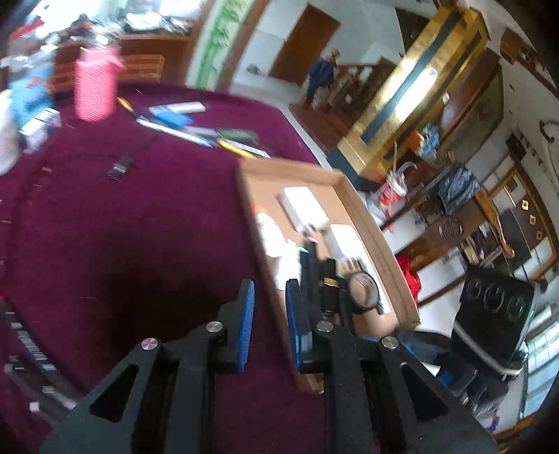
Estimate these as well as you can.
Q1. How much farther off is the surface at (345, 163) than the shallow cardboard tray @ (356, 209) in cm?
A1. 173.3 centimetres

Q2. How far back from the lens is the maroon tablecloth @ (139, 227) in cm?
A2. 21.4 centimetres

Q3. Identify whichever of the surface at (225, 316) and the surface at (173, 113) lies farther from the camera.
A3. the surface at (173, 113)

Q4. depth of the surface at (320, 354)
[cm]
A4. 7.0 centimetres

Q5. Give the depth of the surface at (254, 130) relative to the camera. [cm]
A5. 44.6 centimetres

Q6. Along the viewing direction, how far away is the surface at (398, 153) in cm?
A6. 182.7 centimetres

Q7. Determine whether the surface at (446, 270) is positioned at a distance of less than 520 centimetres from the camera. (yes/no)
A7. yes

